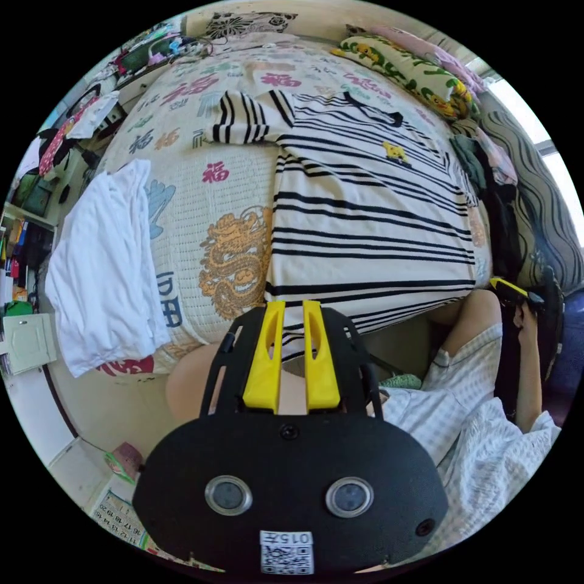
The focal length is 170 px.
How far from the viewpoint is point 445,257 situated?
0.992 feet

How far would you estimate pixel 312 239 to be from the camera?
0.809 ft

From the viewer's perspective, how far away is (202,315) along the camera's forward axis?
0.748 feet

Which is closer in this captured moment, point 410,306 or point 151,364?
point 151,364

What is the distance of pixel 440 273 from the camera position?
0.30 m

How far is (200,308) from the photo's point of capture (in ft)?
0.74

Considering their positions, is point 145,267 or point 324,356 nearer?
point 324,356

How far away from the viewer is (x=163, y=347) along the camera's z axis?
223 millimetres

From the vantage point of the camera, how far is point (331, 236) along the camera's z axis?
252 mm

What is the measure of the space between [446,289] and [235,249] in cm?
45.0

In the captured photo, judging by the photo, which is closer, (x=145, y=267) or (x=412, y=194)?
(x=145, y=267)

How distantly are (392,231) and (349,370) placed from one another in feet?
0.98

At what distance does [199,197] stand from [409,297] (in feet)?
1.35

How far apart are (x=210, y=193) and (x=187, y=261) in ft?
0.39

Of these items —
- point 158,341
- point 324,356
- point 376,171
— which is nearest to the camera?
point 324,356

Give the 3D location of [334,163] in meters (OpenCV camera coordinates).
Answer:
(0.072, -0.241, 0.248)

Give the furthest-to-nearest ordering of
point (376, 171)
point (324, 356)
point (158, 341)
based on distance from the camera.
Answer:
point (376, 171) > point (158, 341) > point (324, 356)

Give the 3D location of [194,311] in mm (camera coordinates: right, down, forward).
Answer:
(-146, 19, 223)

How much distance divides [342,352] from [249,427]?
0.05m

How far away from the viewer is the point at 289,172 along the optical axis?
0.24 meters

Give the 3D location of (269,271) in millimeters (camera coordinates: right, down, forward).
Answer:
(-36, -37, 237)

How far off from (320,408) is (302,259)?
208mm

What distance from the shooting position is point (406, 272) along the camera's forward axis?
0.28 metres
